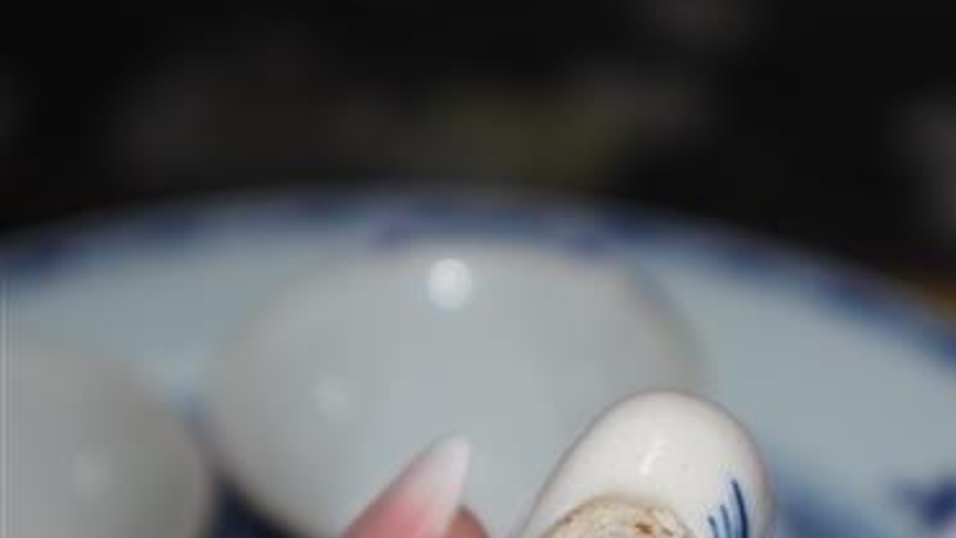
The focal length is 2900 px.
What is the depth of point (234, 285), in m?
0.444
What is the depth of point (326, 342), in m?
0.415
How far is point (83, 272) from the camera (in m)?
0.441
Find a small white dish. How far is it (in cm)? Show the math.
Location: (434, 375)
Edges: (214, 431), (670, 313)
Size in pixels = sqrt((670 - 214)**2 + (431 - 313)**2) = 471 px
True size ~ 6.8 cm
Distance from the camera = focal length * true size / size in pixels = 2900 * 6.8 / 471 = 41.9 cm
